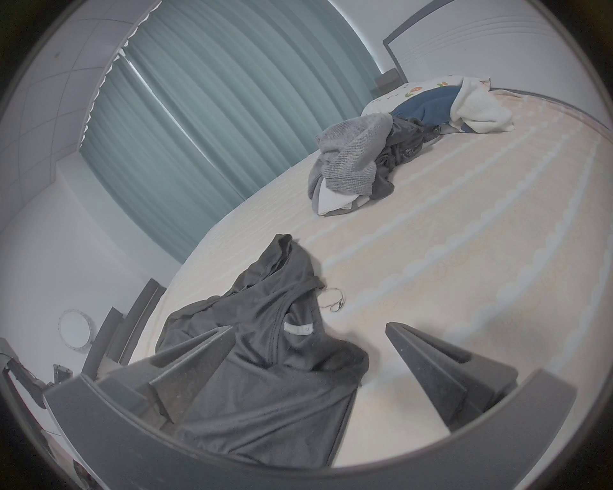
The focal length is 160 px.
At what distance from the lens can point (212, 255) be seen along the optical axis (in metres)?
0.66

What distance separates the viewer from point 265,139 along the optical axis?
1250 millimetres

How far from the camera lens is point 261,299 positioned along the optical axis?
0.758 ft

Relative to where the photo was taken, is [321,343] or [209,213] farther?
[209,213]

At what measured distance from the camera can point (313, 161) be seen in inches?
31.37

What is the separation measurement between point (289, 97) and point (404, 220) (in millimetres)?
1445

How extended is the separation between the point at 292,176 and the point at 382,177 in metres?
0.65

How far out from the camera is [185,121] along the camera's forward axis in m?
1.07

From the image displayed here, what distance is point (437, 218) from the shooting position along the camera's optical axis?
168 millimetres

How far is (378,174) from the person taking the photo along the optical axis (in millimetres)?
245

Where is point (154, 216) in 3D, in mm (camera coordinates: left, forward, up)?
(1964, 1659, 371)

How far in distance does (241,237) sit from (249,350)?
17.76 inches

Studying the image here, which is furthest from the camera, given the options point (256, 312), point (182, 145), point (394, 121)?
point (182, 145)

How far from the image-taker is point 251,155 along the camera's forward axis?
52.28 inches

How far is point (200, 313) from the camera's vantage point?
32.2cm

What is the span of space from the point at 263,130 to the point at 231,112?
1.053 ft

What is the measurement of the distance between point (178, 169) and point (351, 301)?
6.465 ft

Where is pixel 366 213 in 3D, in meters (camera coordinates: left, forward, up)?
(-0.099, 0.258, 0.052)

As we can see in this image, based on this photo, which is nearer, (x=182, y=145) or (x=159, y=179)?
(x=182, y=145)

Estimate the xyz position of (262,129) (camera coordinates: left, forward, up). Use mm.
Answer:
(364, 1194, 979)

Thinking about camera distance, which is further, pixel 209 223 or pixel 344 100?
pixel 209 223

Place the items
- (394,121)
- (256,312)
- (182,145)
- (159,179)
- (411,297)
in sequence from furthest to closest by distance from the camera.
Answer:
(159,179) → (182,145) → (394,121) → (256,312) → (411,297)

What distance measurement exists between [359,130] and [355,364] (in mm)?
356
